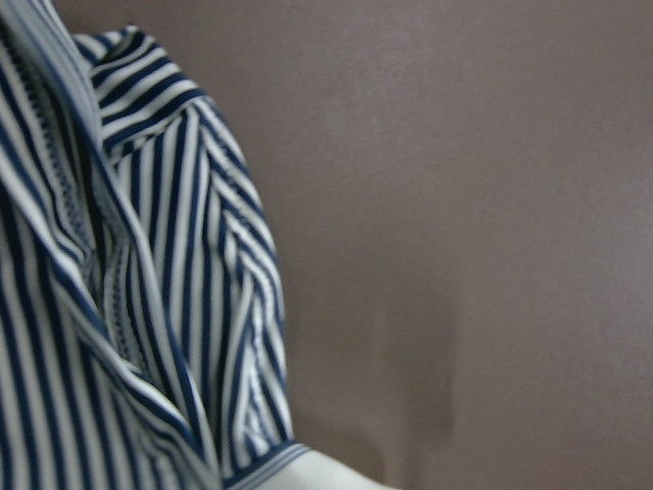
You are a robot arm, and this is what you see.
How far is point (65, 153) to point (555, 102)? (in meters) Digits only.
Answer:
0.183
Depth of point (156, 403) from the viewer? (in meters) Digits only.
Answer:
0.142
What depth would a depth sensor at the camera report for point (606, 218)? (in meters) Digits only.
Answer:
0.199
